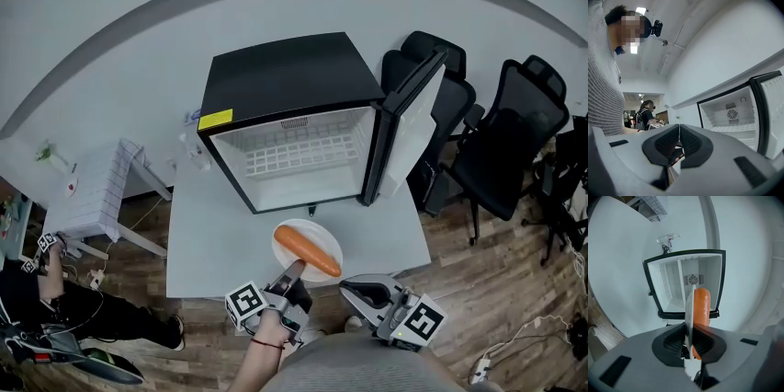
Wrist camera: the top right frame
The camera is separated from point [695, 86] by 1.32 meters.
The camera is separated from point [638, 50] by 1.15 meters.
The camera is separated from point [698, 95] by 1.31 meters.
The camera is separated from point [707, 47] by 1.00 meters.
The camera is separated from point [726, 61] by 0.78 meters.
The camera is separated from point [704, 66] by 1.11 meters.
